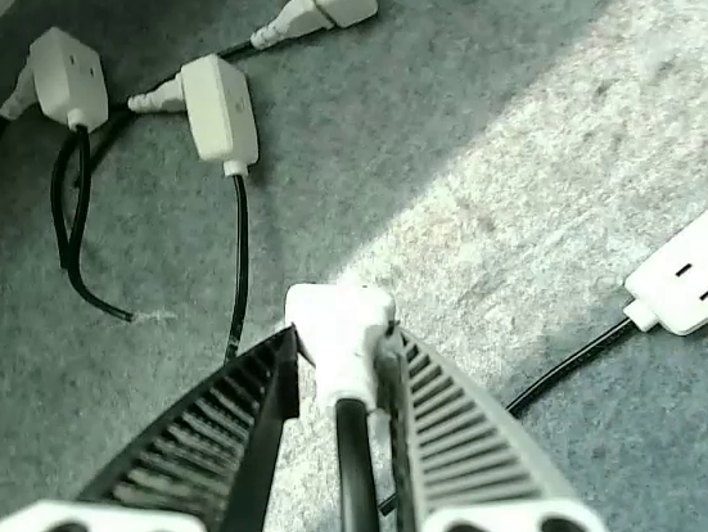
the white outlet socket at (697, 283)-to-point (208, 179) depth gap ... 6.8 cm.
